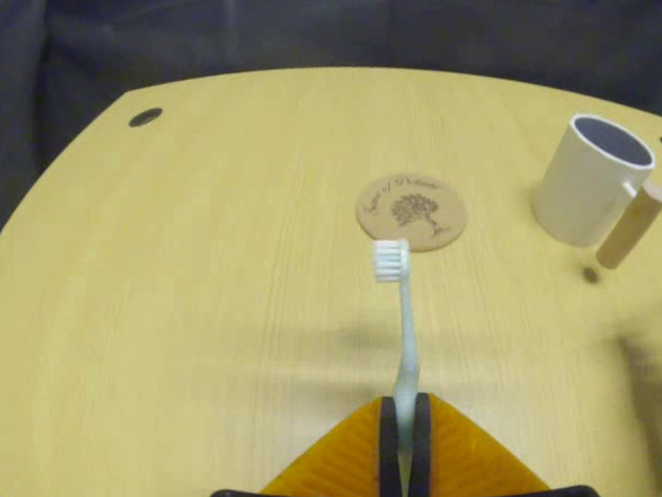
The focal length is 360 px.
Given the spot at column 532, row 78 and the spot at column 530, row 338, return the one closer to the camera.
spot at column 530, row 338
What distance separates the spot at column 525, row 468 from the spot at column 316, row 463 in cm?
6.6
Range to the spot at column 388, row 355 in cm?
22.5
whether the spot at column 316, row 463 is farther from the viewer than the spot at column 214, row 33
no
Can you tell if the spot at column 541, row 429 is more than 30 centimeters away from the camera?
no
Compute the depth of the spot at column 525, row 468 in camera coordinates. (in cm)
7.6
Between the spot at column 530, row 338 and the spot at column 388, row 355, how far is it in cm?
10.5
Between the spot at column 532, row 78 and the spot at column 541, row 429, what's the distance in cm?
76.8
